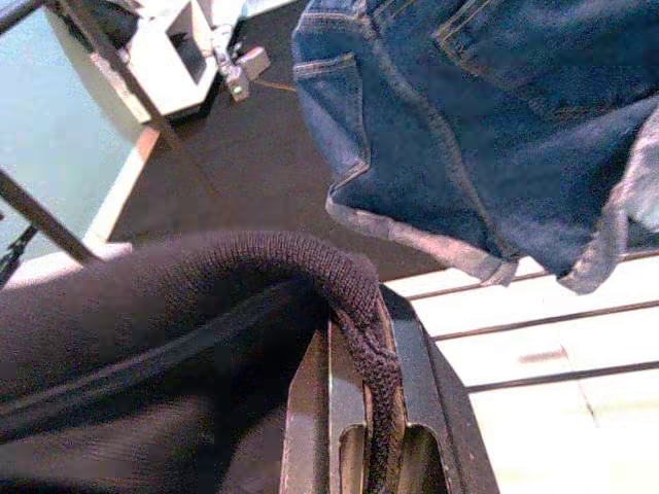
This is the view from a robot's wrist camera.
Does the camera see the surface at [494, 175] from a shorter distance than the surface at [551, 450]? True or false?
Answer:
true
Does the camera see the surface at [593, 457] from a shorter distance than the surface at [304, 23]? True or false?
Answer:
false
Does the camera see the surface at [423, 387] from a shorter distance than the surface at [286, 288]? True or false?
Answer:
true
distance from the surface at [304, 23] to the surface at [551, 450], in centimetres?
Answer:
approximately 81.3 centimeters
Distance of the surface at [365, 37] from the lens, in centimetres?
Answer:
approximately 28.1 centimeters
